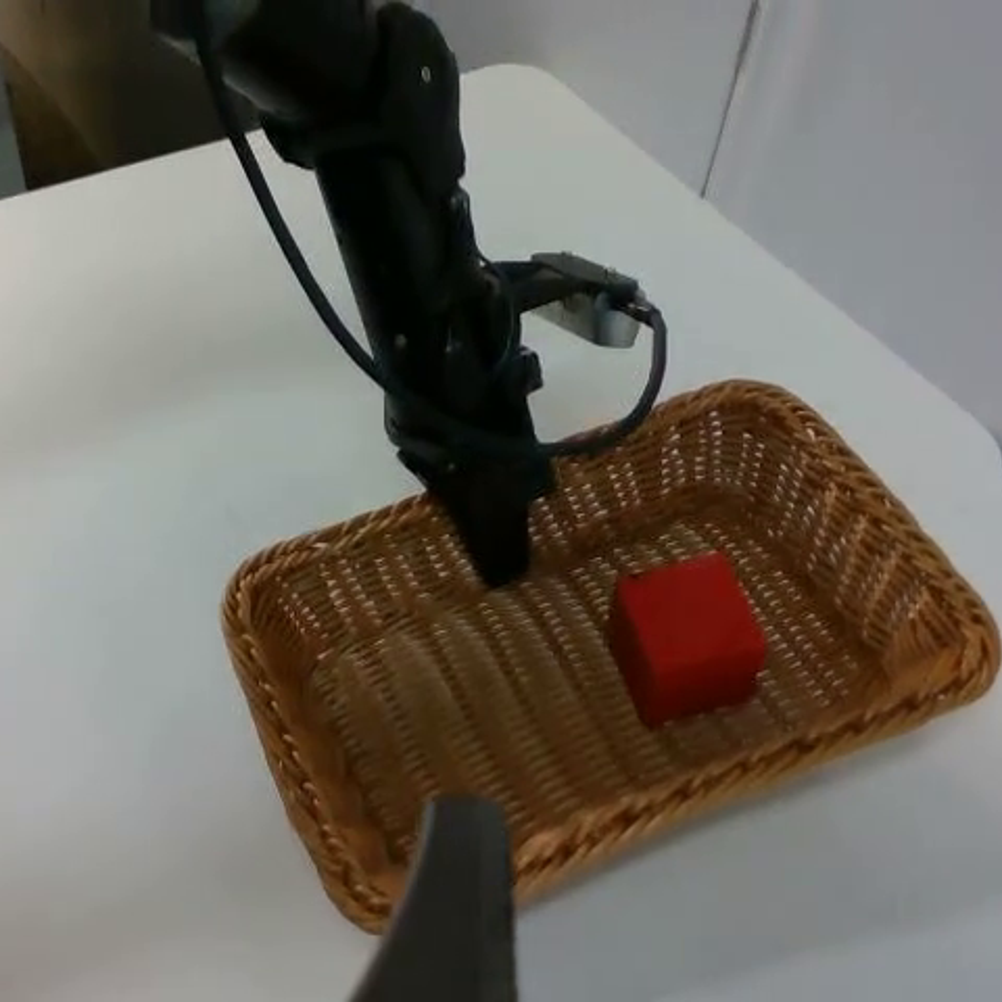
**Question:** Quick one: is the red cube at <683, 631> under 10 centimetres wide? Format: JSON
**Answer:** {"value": true}

